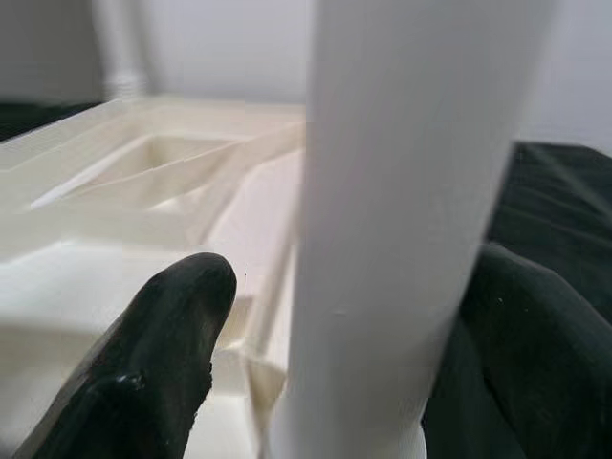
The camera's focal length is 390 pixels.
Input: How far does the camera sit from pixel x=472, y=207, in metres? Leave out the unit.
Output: 0.062
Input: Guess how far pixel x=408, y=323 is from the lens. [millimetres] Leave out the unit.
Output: 71
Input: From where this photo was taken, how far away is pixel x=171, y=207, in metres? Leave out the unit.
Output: 0.343
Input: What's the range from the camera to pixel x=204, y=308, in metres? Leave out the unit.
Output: 0.080
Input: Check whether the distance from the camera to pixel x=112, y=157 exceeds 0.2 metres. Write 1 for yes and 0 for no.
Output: 1
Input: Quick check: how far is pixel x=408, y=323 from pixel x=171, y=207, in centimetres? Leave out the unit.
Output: 30.7
